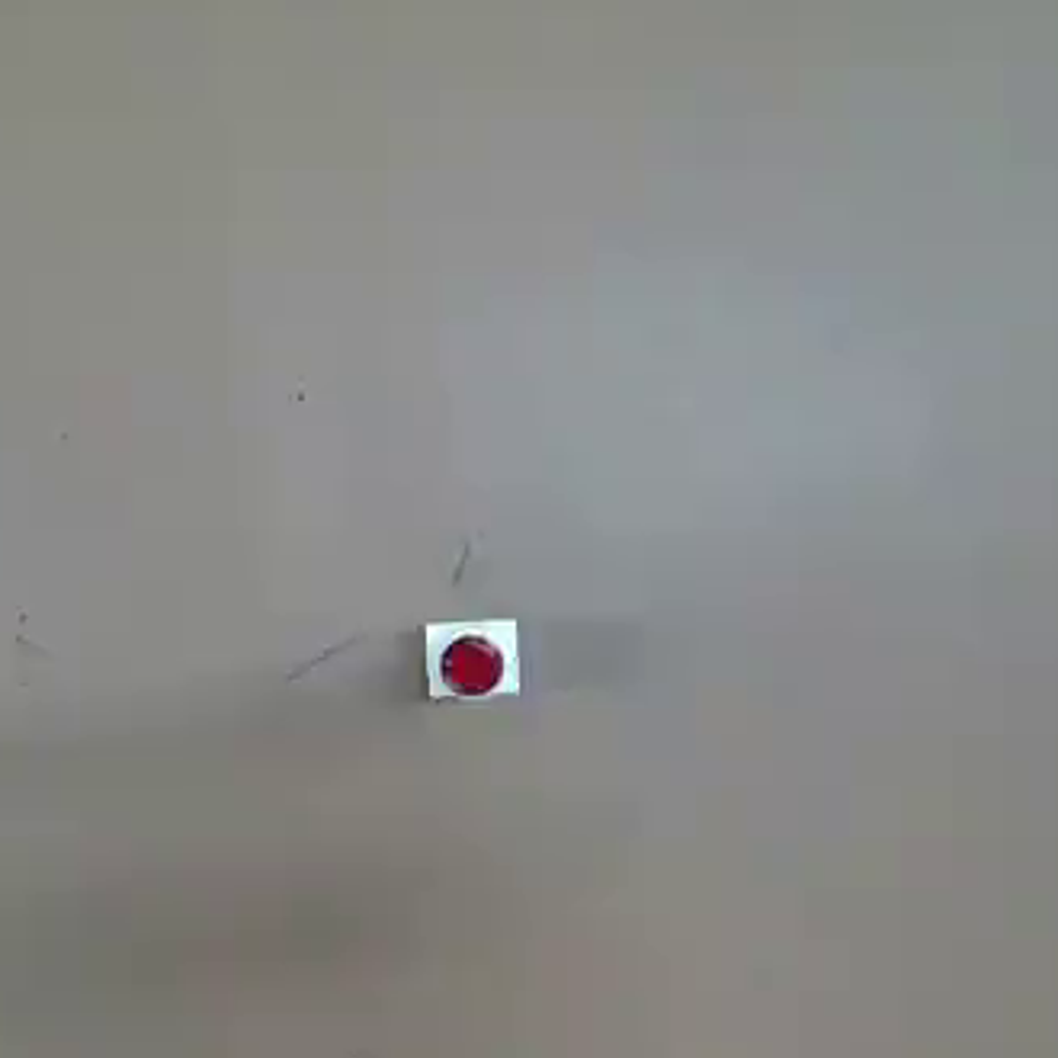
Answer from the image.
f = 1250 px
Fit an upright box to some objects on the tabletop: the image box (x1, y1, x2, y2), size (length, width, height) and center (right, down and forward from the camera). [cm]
- white cube with red dot: [423, 619, 523, 702], [3.6, 3.0, 8.3], [-2.2, 5.3, 50.2] cm

